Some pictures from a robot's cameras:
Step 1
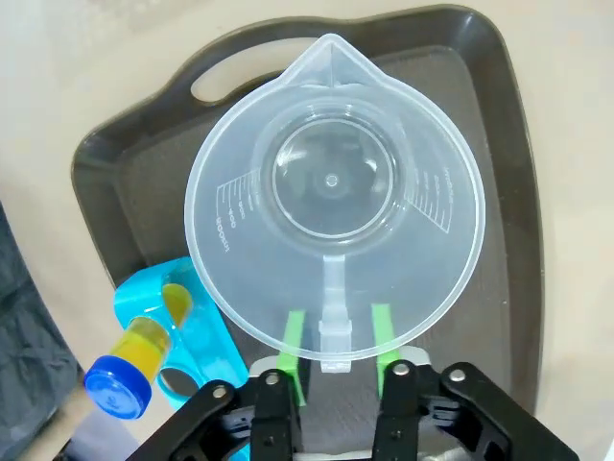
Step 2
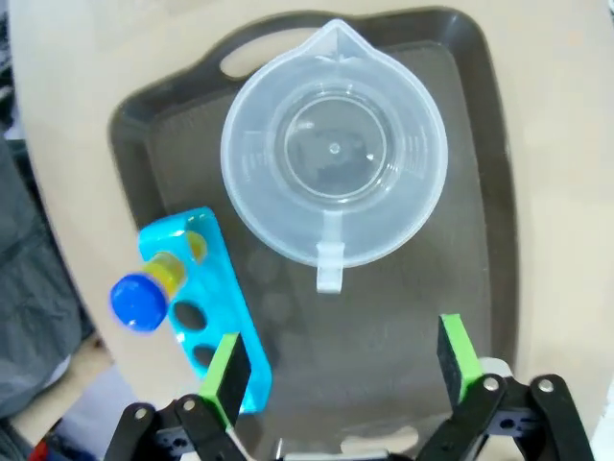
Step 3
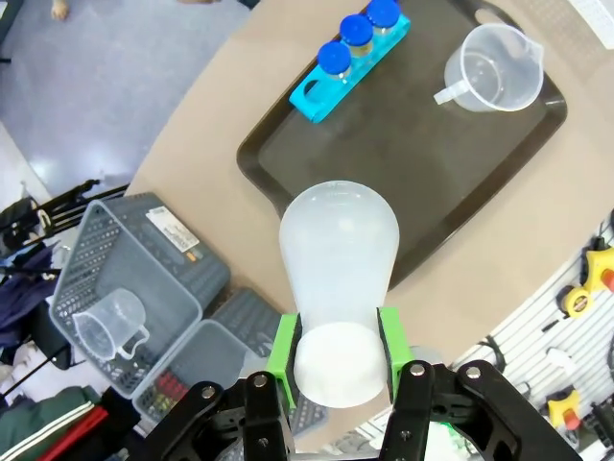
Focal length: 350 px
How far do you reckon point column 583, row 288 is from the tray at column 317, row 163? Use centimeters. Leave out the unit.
57.8
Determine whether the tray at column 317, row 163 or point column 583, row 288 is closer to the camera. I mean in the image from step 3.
tray at column 317, row 163
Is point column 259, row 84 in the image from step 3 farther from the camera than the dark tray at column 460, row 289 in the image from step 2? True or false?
true
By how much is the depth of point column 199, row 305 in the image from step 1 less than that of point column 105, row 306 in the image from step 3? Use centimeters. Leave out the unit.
30.1
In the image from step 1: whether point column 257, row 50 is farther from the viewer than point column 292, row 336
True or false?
true
